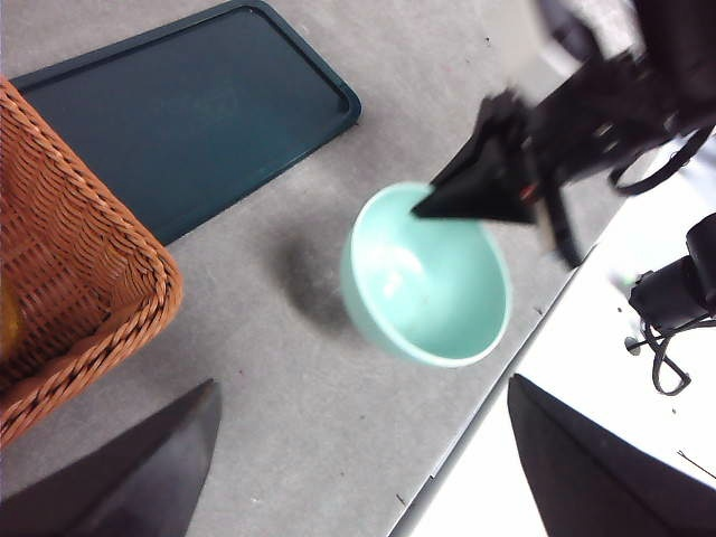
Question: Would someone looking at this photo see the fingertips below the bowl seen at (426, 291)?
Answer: Yes.

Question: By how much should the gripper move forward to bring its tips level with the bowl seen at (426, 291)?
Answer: 0.252 m.

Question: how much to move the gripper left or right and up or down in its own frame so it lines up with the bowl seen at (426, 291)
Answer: 0.045 m to the right, 0.081 m down.

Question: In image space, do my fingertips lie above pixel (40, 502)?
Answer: Yes.

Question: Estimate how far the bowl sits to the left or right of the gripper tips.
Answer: 0.045 m to the right.

